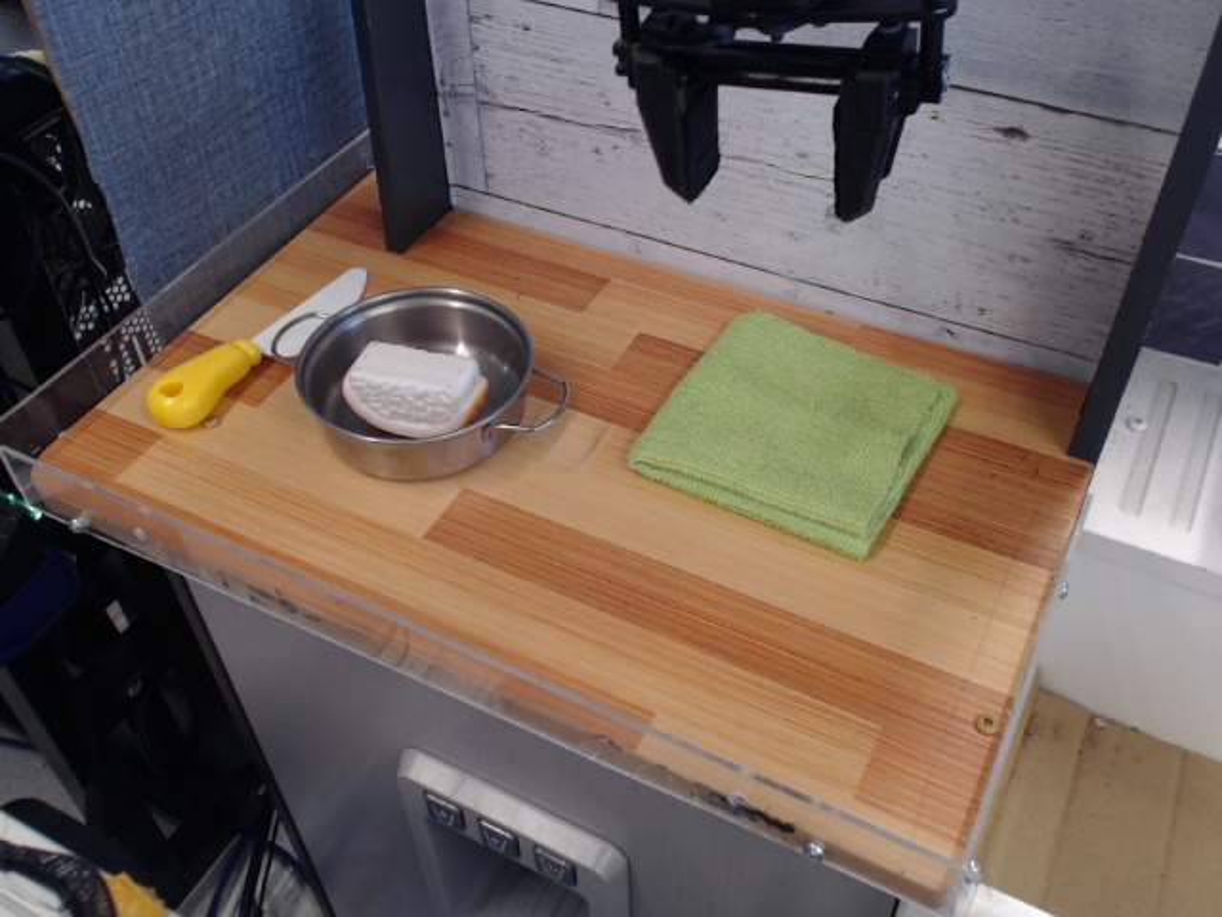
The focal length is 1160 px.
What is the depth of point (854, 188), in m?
0.349
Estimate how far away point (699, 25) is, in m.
0.360
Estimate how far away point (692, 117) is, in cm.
36.6
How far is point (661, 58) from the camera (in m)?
0.345
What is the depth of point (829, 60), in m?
0.334
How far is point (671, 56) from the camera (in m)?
0.350
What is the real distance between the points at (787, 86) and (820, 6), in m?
0.028
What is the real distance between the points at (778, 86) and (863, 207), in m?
0.044
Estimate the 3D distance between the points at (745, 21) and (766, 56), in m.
0.020
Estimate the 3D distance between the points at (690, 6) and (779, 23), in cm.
2.8
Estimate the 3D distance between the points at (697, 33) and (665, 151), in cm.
3.7
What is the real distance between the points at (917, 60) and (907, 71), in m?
0.004
